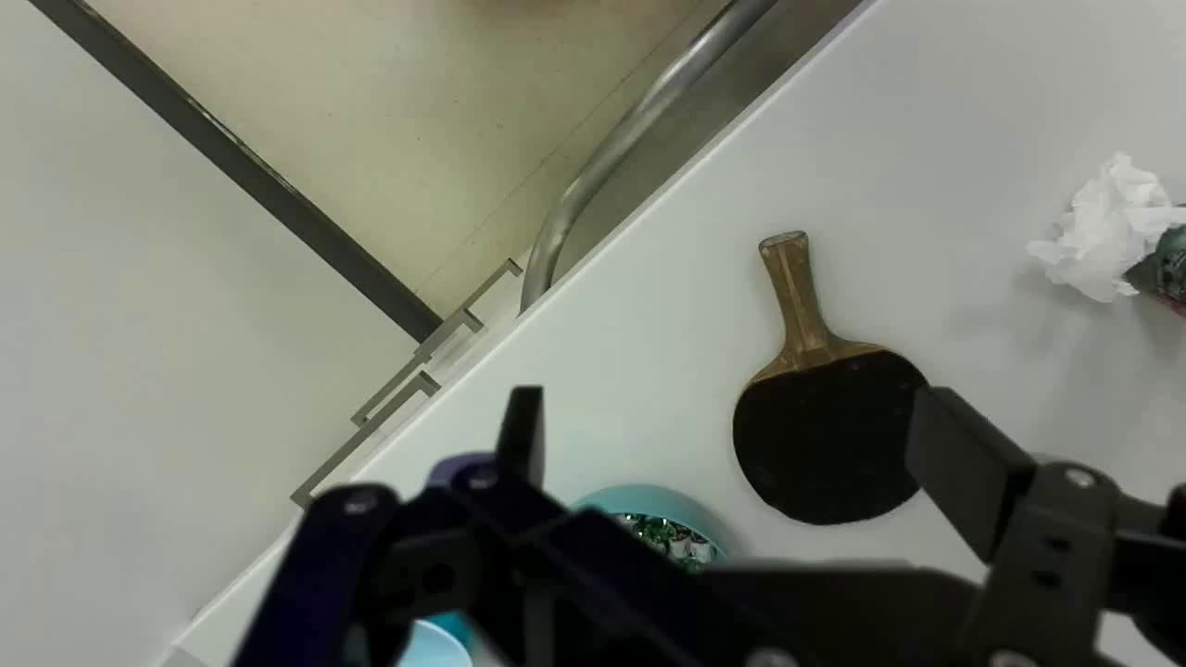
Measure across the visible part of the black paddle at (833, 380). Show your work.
True size ≈ 11.5 cm
Endpoints: (757, 374), (919, 387)
Size in pixels = sqrt((919 - 757)^2 + (387 - 374)^2) = 163 px
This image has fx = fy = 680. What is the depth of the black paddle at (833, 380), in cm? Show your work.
Distance = focal length * true size / size in pixels = 680 * 11.5 / 163 = 48.0 cm
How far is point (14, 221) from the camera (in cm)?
85.1
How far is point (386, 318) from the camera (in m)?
1.412
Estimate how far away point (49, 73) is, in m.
1.084
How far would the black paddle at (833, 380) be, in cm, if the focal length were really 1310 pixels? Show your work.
Distance = focal length * true size / size in pixels = 1310 * 11.5 / 163 = 92.4 cm
